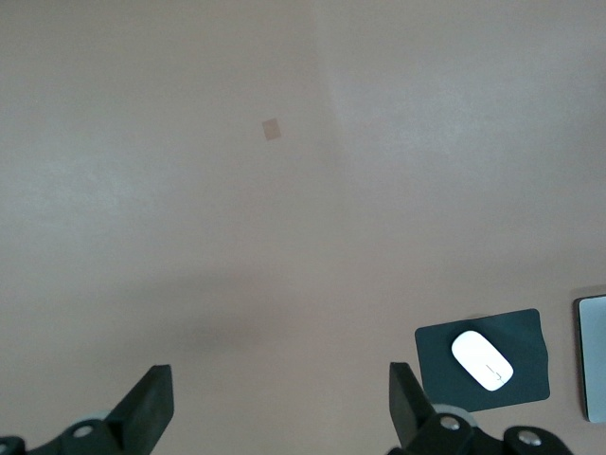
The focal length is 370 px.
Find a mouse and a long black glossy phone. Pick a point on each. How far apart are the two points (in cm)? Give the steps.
Mouse: at (480, 359), depth ≈ 58.8 cm
Long black glossy phone: at (592, 307), depth ≈ 59.2 cm
Offset across the image ≈ 20.3 cm
Depth offset = 59.2 - 58.8 = 0.4 cm
Distance = √(offset across the image² + depth offset²) = √(20.3² + 0.4²) = 20.3 cm
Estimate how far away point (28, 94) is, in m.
0.572
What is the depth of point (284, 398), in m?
0.622
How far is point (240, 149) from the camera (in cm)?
57.8
